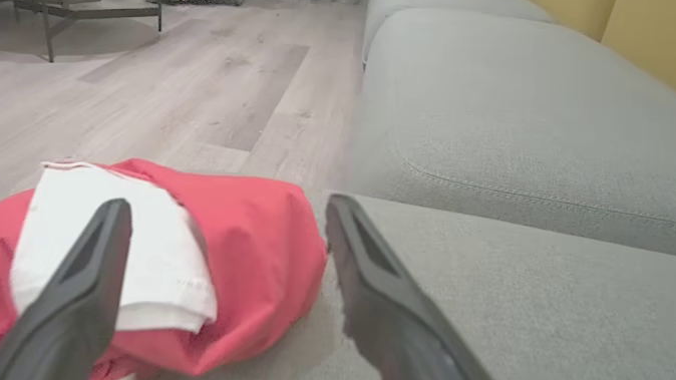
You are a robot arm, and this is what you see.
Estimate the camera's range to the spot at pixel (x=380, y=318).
~8.1 cm
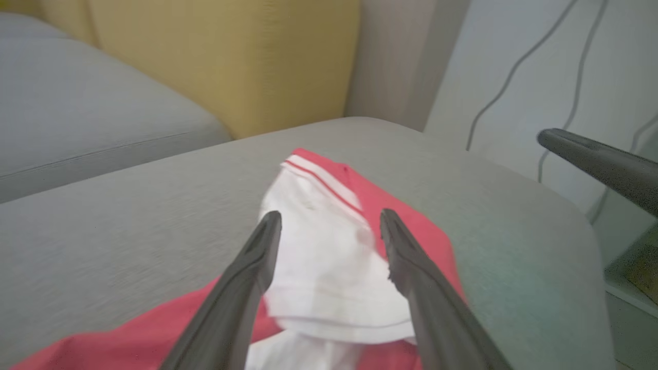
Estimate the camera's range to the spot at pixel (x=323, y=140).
~42.3 cm
